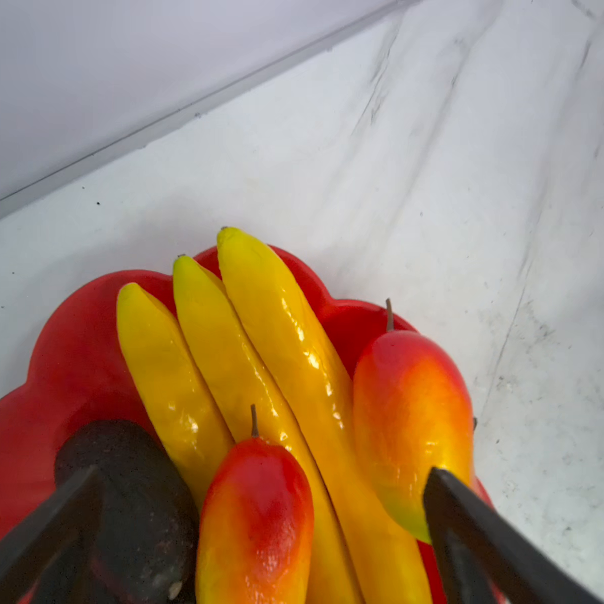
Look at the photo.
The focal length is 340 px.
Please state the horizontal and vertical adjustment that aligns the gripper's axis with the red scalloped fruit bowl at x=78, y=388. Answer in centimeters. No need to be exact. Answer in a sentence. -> The sideways and vertical offset from the gripper's axis to the red scalloped fruit bowl at x=78, y=388 is 10 cm left and 4 cm down.
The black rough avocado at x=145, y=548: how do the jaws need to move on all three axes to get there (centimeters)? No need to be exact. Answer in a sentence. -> From the current fingertip position, the black rough avocado at x=145, y=548 is reached by moving 5 cm left, 6 cm down and 2 cm forward.
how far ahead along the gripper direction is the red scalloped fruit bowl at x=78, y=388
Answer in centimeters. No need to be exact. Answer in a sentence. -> Projected onto the approach axis, the distance from the fingertips to the red scalloped fruit bowl comes to 9 cm.
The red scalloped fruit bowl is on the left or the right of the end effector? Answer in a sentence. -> To bring the tool in line with the red scalloped fruit bowl, nudge it left.
